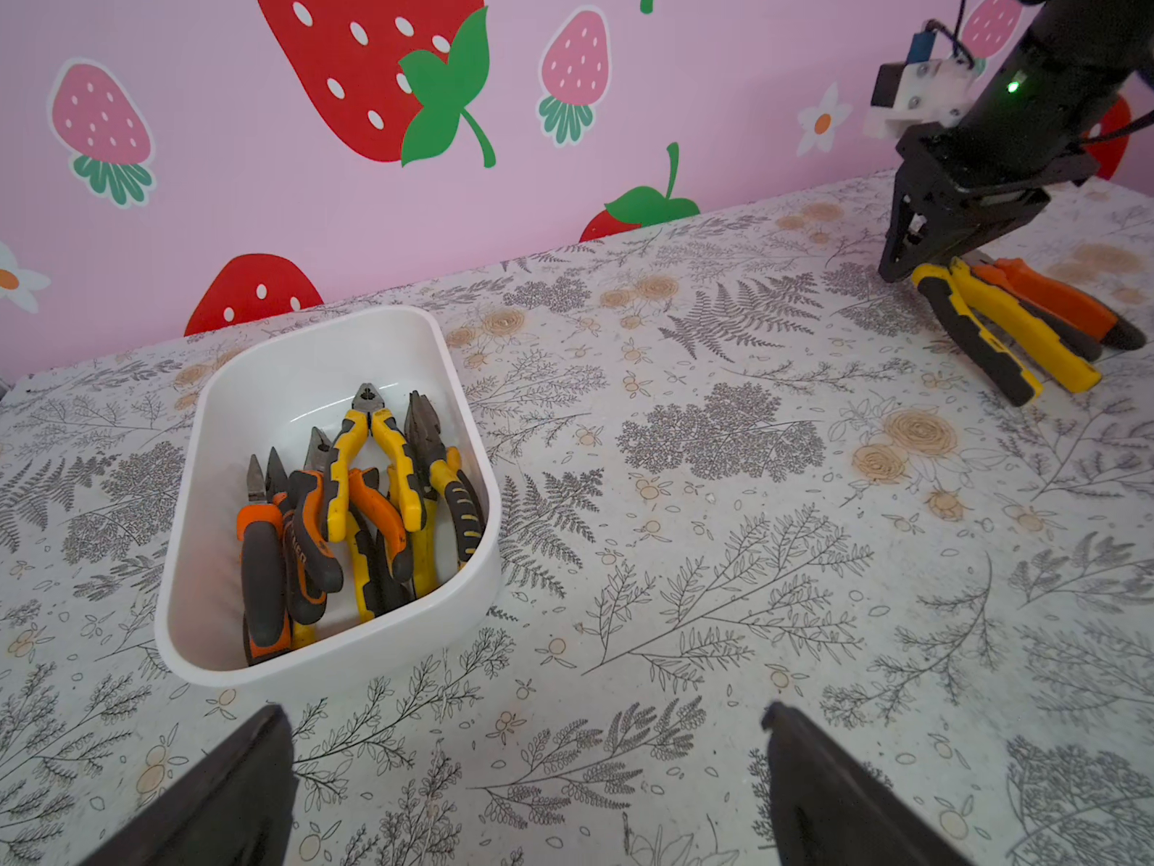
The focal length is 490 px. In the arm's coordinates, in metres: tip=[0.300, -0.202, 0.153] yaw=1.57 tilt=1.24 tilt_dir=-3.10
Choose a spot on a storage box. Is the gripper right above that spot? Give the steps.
Storage box: at (321, 671)
Going straight down, the gripper lands at: (583, 840)
Offset right in the image ≈ -0.107 m
Offset up in the image ≈ 0.051 m
Image right, in the arm's axes = (cos(yaw), sin(yaw)) = (cos(1.57), sin(1.57)) = (0.001, 1.000)
Image up, in the arm's axes = (-sin(yaw), cos(yaw)) = (-1.000, 0.001)
Move = offset right × image right + offset up × image up = -0.107 × (0.001, 1.000) + 0.051 × (-1.000, 0.001) = (-0.051, -0.107) m
Goal = tip + move = (0.300, -0.202) + (-0.051, -0.107) = (0.249, -0.309) m
Length of the move = √((-0.051)² + (-0.107)²) = 0.119 m
Lined up (within 0.02 m)? 0.119 ≥ 0.02, so no
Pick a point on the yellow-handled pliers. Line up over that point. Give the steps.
Yellow-handled pliers: at (1017, 334)
Going straight down, the gripper lands at: (583, 840)
Offset right in the image ≈ 0.314 m
Offset up in the image ≈ 0.254 m
Image right, in the arm's axes = (cos(yaw), sin(yaw)) = (cos(1.57), sin(1.57)) = (0.001, 1.000)
Image up, in the arm's axes = (-sin(yaw), cos(yaw)) = (-1.000, 0.001)
Move = offset right × image right + offset up × image up = 0.314 × (0.001, 1.000) + 0.254 × (-1.000, 0.001) = (-0.254, 0.314) m
Goal = tip + move = (0.300, -0.202) + (-0.254, 0.314) = (0.046, 0.112) m
Length of the move = √((-0.254)² + 0.314²) = 0.404 m
Lined up before the move (within 0.02 m)? 0.404 ≥ 0.02, so no
